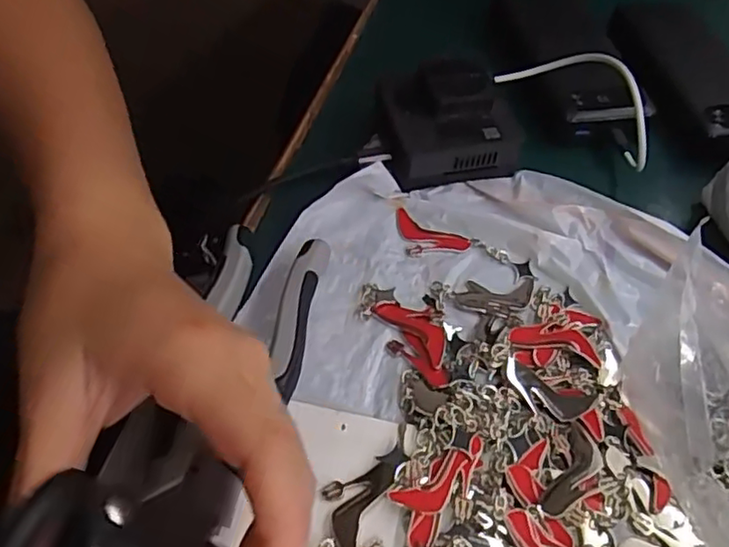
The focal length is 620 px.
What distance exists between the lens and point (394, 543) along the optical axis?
0.853 ft

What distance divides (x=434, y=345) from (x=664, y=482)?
0.391 feet

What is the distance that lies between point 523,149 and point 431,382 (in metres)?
0.154

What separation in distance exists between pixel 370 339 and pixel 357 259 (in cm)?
4.9

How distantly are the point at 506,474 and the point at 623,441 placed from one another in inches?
2.35

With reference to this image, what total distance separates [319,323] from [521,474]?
0.391ft

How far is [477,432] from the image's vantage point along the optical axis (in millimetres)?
277

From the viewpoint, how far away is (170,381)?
18.7 centimetres

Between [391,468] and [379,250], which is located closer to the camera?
[391,468]

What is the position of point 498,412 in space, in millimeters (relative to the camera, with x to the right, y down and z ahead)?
(62, 64, 287)

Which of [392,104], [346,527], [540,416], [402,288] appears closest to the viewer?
[346,527]

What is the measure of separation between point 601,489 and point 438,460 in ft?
0.232

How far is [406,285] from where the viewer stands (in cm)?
33.4

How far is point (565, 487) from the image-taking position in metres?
0.262

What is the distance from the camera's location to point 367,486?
0.881 feet

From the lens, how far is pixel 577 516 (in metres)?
0.256

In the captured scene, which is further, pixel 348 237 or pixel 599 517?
pixel 348 237

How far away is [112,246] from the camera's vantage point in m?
0.229

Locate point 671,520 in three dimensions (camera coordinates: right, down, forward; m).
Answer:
(0.130, 0.104, 0.257)

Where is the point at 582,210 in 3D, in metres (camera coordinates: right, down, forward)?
(0.128, -0.037, 0.350)

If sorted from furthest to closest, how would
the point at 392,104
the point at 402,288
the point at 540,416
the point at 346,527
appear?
the point at 392,104
the point at 402,288
the point at 540,416
the point at 346,527

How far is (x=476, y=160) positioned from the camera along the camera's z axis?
363 mm
